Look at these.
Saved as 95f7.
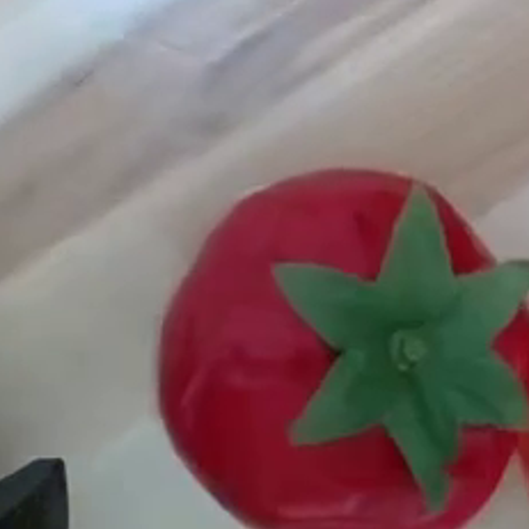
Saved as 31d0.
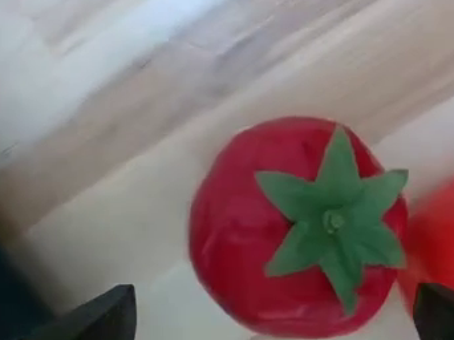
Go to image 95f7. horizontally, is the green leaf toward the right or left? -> right
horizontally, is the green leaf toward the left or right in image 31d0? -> right
